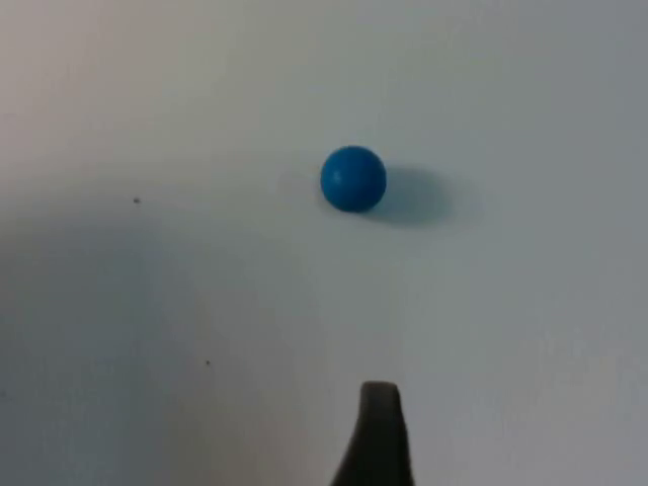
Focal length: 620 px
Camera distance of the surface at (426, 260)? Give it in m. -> 0.400 m
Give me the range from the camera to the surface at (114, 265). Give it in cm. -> 39.6 cm
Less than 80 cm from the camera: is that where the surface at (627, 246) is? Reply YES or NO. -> YES
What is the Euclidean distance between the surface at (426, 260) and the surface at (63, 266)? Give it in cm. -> 23.2 cm
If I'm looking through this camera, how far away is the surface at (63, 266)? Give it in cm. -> 39.5 cm
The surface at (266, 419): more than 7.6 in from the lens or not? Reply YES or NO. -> YES
